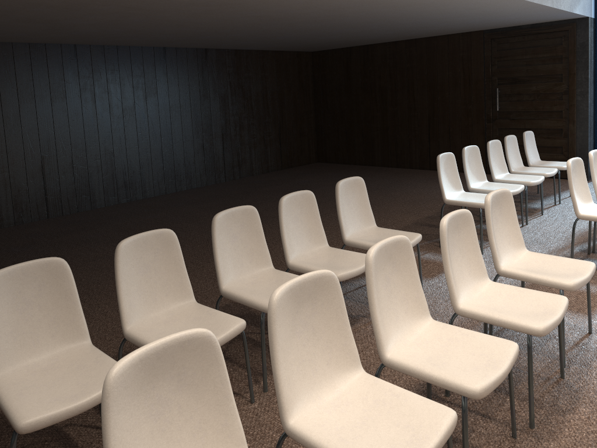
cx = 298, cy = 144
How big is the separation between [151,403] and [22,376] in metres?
1.05

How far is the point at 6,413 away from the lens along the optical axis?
6.24ft

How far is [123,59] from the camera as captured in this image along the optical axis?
26.3 ft

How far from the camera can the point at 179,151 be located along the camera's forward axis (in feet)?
29.0

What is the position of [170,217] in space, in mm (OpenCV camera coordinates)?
(-1726, 982, 6892)

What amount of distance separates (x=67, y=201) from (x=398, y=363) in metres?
6.56

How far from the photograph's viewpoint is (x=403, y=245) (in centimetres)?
240

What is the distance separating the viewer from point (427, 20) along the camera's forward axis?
697 cm

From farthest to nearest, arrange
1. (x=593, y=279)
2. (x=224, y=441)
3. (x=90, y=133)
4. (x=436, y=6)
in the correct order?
(x=90, y=133)
(x=436, y=6)
(x=593, y=279)
(x=224, y=441)

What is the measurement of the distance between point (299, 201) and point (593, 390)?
198 centimetres

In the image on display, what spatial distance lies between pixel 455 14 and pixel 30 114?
5.85m

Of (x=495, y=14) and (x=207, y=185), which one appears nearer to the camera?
(x=495, y=14)

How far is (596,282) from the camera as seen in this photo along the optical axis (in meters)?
3.96

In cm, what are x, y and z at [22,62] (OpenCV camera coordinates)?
(-375, -113, 695)

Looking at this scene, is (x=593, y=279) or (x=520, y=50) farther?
(x=520, y=50)

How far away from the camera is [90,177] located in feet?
25.2

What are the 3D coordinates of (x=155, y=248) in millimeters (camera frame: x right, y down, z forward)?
(-765, 551, 2731)

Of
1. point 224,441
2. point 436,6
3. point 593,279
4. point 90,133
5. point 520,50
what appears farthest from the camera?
point 520,50

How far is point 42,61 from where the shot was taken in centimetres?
714

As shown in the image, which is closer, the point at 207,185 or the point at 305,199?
the point at 305,199

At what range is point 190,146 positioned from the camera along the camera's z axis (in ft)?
29.5

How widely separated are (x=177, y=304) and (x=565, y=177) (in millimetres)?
7161

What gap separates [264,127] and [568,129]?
213 inches
